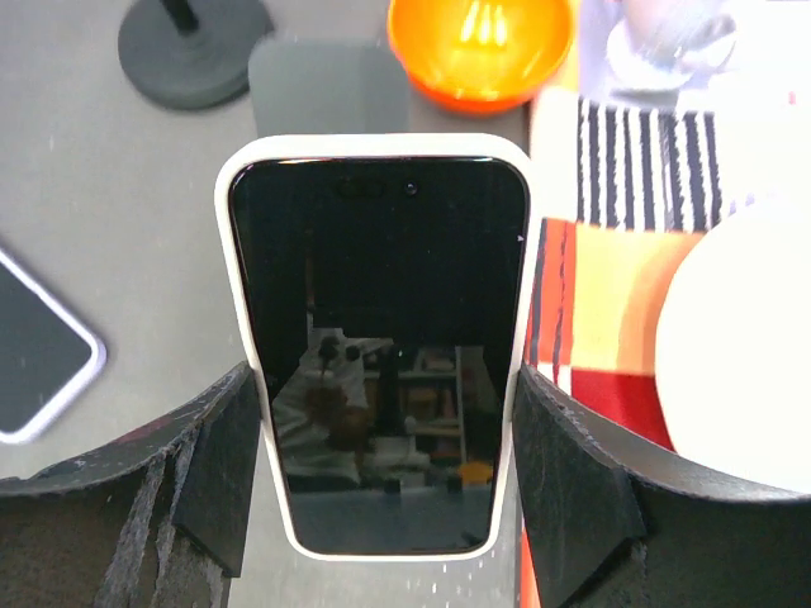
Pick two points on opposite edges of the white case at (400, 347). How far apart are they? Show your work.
True span ≈ 7.6 cm
Endpoints: (245, 350), (524, 345)
Span in the image = sqrt((524 - 245)^2 + (350 - 345)^2) = 279 px
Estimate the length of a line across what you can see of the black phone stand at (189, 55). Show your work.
True span ≈ 9.6 cm
Endpoints: (119, 55), (250, 55)
Span in the image = 250 - 119 = 131 px
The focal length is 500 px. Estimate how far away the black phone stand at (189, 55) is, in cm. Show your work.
Depth = focal length * true span / span in the image = 500 * 9.6 / 131 = 36.6 cm
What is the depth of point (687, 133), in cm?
33.5
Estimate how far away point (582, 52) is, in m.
0.352
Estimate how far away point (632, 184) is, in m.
0.325
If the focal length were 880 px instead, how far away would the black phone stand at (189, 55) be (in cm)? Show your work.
Depth = focal length * true span / span in the image = 880 * 9.6 / 131 = 64.5 cm
